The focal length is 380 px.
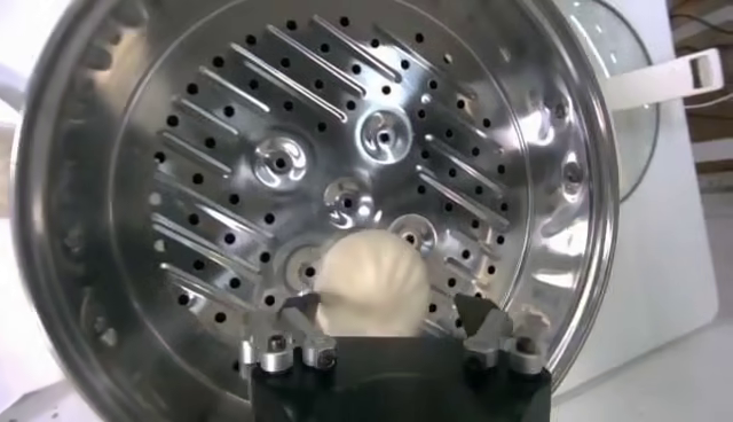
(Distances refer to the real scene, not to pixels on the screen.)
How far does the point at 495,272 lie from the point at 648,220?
1.235 ft

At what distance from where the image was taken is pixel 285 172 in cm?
24.0

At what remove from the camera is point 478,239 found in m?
0.279

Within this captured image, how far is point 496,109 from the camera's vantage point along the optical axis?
275 millimetres

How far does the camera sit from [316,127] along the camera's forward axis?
244mm

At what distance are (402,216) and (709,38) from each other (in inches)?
58.09

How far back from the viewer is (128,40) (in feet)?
0.608

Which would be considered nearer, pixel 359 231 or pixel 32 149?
pixel 32 149

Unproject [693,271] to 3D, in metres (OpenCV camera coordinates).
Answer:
(0.470, 0.085, 0.541)

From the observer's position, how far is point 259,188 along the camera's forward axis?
0.237 meters

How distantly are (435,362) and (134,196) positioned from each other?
0.190 m

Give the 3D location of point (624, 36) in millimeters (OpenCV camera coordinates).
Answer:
(339, -235, 496)

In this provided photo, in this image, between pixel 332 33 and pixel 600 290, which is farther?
pixel 332 33

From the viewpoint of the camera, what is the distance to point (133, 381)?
177mm

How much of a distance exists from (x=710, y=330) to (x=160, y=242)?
2.345ft

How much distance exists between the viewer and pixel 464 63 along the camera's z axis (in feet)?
0.875

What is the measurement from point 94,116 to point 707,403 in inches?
24.02

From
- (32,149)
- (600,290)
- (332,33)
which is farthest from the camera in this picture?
(332,33)

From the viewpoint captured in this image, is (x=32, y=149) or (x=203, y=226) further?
(x=203, y=226)

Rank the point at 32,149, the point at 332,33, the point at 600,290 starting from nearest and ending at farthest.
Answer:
the point at 32,149, the point at 600,290, the point at 332,33

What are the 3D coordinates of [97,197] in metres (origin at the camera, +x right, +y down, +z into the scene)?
(-0.143, -0.008, 0.195)

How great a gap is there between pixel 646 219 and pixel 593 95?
15.88 inches

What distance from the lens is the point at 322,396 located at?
13.0cm
